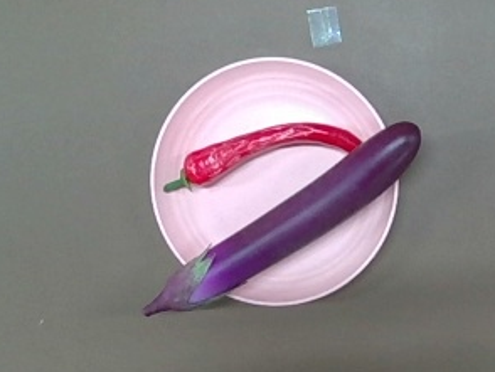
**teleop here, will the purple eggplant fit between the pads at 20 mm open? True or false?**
false

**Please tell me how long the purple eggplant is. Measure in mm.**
around 237 mm

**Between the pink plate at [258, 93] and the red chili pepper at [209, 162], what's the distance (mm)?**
68 mm or so.

